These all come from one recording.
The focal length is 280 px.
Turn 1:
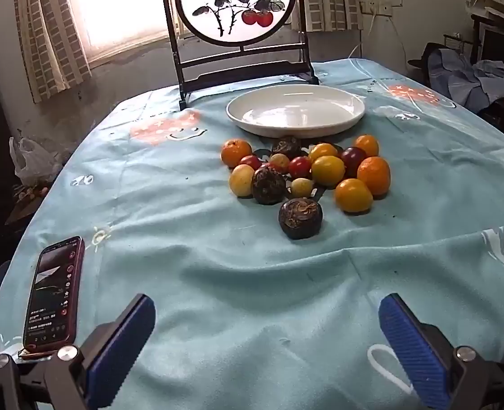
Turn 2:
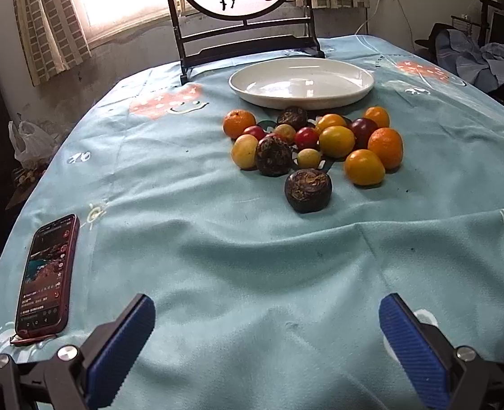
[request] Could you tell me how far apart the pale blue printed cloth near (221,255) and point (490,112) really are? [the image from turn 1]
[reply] Around 120.4 cm, point to point.
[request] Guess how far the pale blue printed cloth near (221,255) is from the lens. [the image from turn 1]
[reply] The depth is 26.2 cm.
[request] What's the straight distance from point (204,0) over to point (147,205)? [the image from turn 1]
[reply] About 56.4 cm.
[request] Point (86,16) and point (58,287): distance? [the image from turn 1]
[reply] About 140.2 cm apart.
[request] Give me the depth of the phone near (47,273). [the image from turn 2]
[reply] 23.3 cm.
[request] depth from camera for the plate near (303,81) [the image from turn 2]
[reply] I'd estimate 49.0 cm.
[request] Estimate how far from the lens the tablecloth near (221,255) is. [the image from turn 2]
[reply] Its depth is about 22.2 cm.
